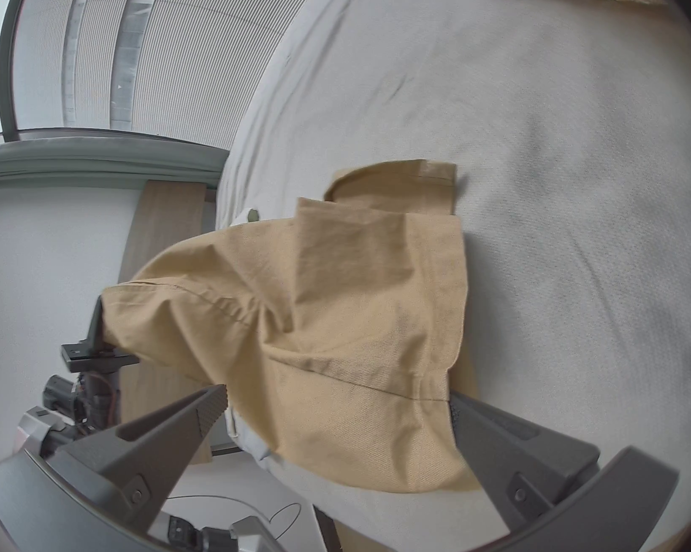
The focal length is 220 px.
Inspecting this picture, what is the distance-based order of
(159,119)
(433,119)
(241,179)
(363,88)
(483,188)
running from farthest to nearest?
(159,119) > (241,179) > (363,88) > (433,119) > (483,188)

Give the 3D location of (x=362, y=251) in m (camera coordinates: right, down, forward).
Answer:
(0.011, -0.016, 0.144)

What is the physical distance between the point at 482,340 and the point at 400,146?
16.6 centimetres

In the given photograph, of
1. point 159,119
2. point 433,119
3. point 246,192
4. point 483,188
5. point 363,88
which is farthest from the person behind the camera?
point 159,119

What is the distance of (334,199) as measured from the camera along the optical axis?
0.544 ft

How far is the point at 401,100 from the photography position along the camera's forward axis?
17.0cm

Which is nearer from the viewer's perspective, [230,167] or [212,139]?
[230,167]

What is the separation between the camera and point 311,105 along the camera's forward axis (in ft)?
1.00

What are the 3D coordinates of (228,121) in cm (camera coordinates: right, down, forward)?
(-63.2, -86.9, 96.8)

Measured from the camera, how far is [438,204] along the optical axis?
0.472ft

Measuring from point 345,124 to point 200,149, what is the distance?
4.043 ft

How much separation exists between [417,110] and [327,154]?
13.7cm

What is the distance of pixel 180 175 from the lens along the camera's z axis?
1029mm

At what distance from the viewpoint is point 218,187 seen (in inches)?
46.41

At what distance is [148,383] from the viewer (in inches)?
23.88

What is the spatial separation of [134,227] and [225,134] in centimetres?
73.0

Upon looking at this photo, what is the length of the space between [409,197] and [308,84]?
0.36m

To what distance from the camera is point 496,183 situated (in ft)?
0.38

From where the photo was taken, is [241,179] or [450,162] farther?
[241,179]

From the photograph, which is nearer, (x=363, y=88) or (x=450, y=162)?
(x=450, y=162)

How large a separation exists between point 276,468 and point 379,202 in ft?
1.76

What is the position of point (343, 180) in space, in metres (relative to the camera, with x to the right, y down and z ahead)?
(-0.001, -0.071, 0.157)

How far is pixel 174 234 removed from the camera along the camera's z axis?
37.21 inches
